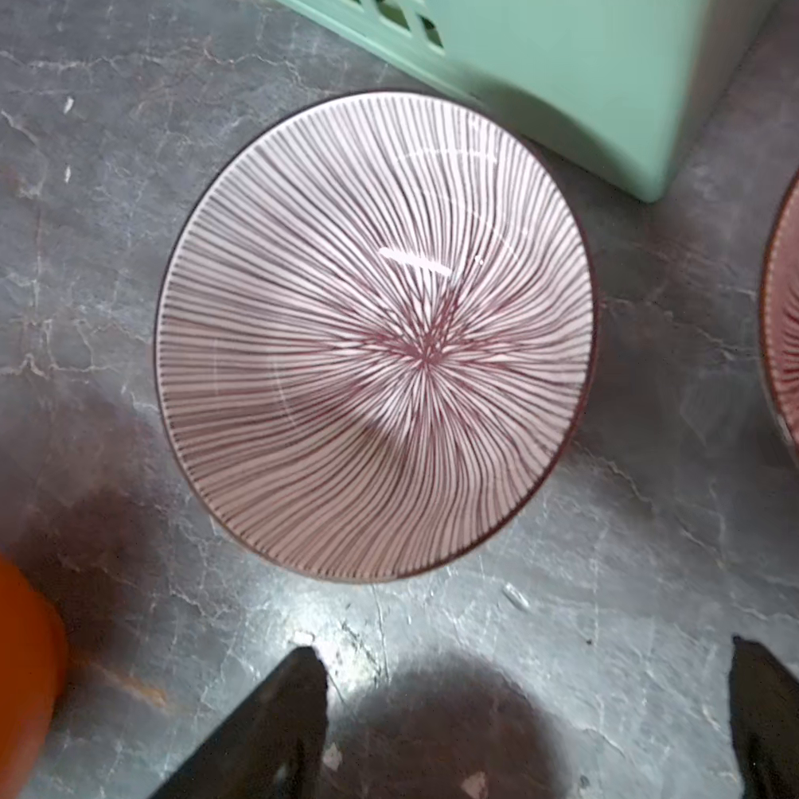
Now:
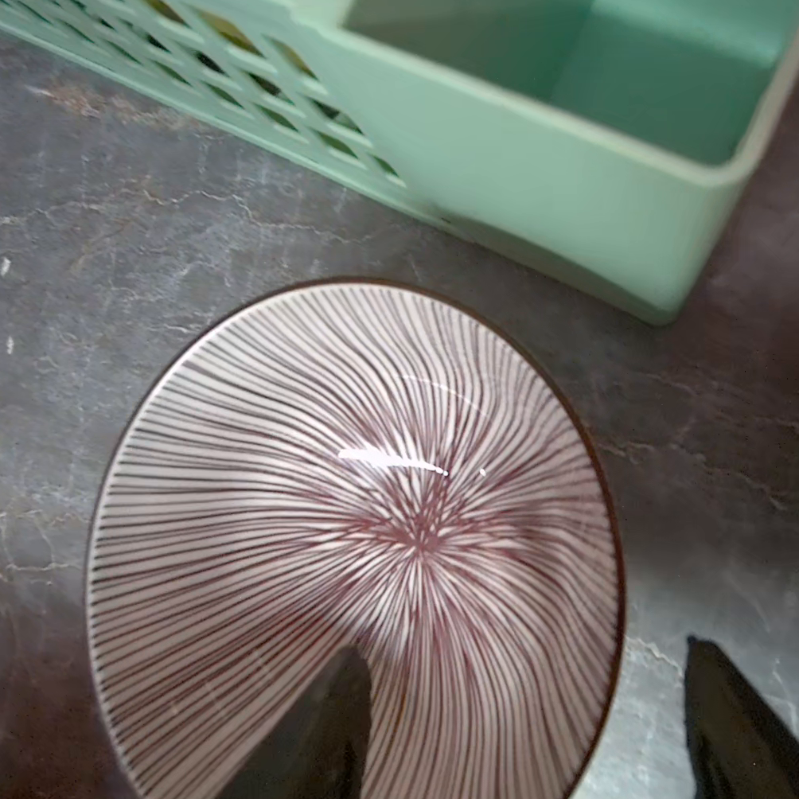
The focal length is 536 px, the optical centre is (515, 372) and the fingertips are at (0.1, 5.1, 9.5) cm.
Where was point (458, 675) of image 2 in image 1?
[450, 457]
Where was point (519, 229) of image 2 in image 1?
[537, 90]
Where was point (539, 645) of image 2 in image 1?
[522, 429]
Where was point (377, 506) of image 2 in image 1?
[392, 324]
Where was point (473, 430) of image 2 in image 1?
[482, 255]
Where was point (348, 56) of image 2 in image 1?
out of view
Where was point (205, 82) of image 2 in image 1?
out of view
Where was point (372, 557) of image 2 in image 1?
[383, 366]
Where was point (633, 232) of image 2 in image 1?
[629, 73]
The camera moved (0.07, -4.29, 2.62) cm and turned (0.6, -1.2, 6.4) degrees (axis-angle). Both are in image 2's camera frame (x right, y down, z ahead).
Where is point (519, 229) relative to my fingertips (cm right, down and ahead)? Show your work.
In image 1: (537, 90)
Lens distortion: small, but non-square pixels can throw off triangulation
Estimated depth ≈ 12.8 cm
Right of the camera ≈ 0.1 cm
Down from the camera ≈ -3.2 cm
Offset = (right, down, depth) − fingertips = (0.1, -3.2, 12.8) − (0.1, 5.1, 9.5) = (0.0, -8.3, 3.3) cm
Is that point where the fingertips would close? no
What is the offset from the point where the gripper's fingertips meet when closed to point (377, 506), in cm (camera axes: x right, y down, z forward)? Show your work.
In image 1: (392, 324)
Lens distortion: small, but non-square pixels can throw off triangulation
Estimated depth ≈ 14.7 cm
Right of the camera ≈ -3.8 cm
Down from the camera ≈ 3.4 cm
Offset = (right, down, depth) − fingertips = (-3.8, 3.4, 14.7) − (0.1, 5.1, 9.5) = (-3.9, -1.7, 5.2) cm
Is that point where the fingertips would close? no
